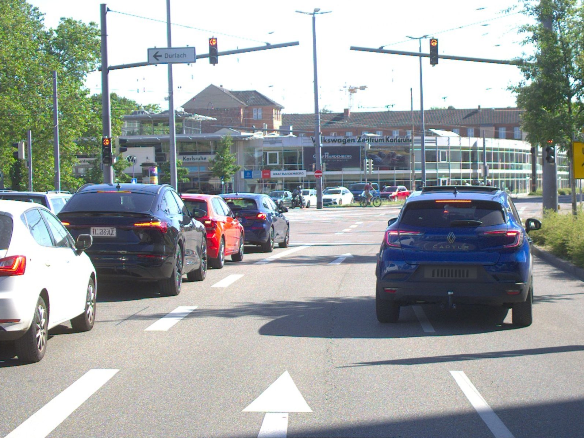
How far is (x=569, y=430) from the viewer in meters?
8.16

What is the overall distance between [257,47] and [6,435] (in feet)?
104

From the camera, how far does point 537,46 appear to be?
3159cm

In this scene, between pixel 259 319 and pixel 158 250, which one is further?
pixel 158 250

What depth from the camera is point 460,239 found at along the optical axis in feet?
44.7

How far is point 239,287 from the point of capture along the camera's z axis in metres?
19.5

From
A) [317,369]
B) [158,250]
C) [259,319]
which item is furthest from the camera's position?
[158,250]

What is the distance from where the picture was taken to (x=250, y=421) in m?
8.38

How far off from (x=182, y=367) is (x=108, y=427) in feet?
8.94

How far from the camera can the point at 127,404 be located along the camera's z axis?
9091 millimetres

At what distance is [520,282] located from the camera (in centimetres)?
1361

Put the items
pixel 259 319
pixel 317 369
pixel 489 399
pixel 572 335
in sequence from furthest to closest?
1. pixel 259 319
2. pixel 572 335
3. pixel 317 369
4. pixel 489 399

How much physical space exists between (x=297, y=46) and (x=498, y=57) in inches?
246

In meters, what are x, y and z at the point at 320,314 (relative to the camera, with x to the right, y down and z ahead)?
(0.36, 1.19, 15.75)

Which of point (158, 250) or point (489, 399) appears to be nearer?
point (489, 399)

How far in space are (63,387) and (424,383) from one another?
2.87 metres

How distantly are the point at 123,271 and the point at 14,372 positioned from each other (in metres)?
6.62

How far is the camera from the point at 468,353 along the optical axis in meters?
12.0

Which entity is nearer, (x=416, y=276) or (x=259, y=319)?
(x=416, y=276)

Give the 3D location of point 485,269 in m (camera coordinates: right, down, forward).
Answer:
(2.11, 0.55, 13.58)

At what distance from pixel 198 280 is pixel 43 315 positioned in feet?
33.2

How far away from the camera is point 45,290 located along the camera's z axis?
11.0 m

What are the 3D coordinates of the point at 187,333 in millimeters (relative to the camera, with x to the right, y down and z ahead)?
(-1128, 1228, 13483)
